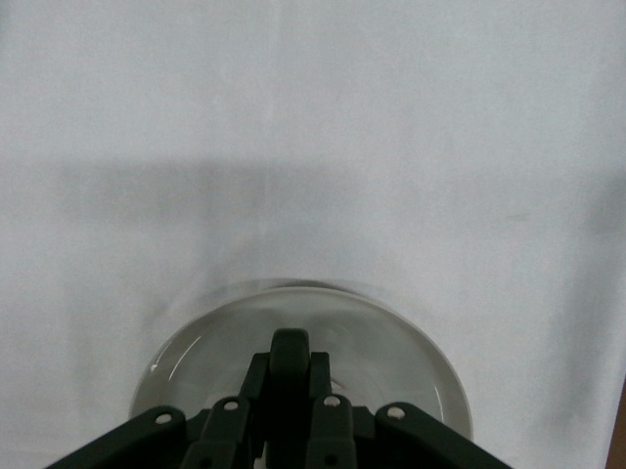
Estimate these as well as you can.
Q: Estimate the distance from the camera to the surface at [313, 309]. Reply in plain English.
A: Maybe 195 millimeters.
Q: What distance separates the surface at [285, 80] from the surface at [292, 177]? Reply in plain English.
A: Somewhere around 47 millimeters.
Q: Let me check the distance from the surface at [400, 320] to the surface at [245, 50]. Reply in plain English.
A: Around 155 millimeters.
